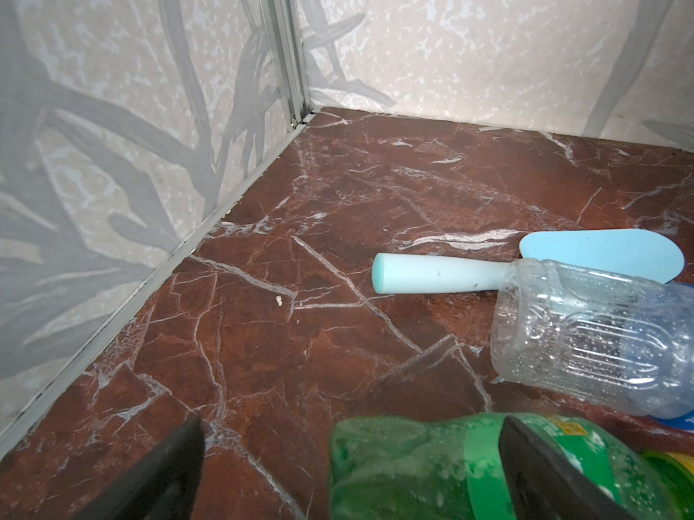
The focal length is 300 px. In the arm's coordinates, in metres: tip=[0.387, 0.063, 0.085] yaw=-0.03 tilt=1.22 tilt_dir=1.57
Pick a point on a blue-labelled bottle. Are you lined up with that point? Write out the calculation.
Blue-labelled bottle: pixel (671, 352)
Where the gripper would land if lowered vertically: (351, 454)
Error right in the picture ~ 0.133 m
Error up in the picture ~ 0.031 m
Picture right, in the arm's axes = (cos(yaw), sin(yaw)) = (cos(-0.03), sin(-0.03)) = (1.000, -0.030)
Picture up, in the arm's axes = (-sin(yaw), cos(yaw)) = (0.030, 1.000)
Move = error right * picture right + error up * picture up = 0.133 * (1.000, -0.030) + 0.031 * (0.030, 1.000) = (0.134, 0.027) m
Target = tip + move = (0.387, 0.063) + (0.134, 0.027) = (0.521, 0.090) m
Length of the move = sqrt(0.134**2 + 0.027**2) = 0.137 m
Lined up (within 0.02 m)? 0.137 >= 0.02, so no
